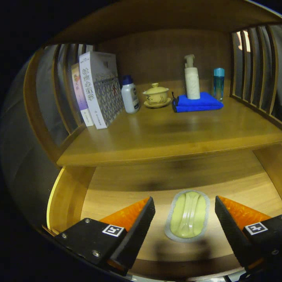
depth to the desk at (x=171, y=137) ... 236mm.
camera-to-open drawer at (x=273, y=184) distance ... 163mm.
depth to the surface at (x=251, y=165) ... 234mm.
lens-to-books at (x=101, y=94) distance ... 310mm.
d(the surface at (x=251, y=165), the desk at (x=171, y=137)) ... 237mm.
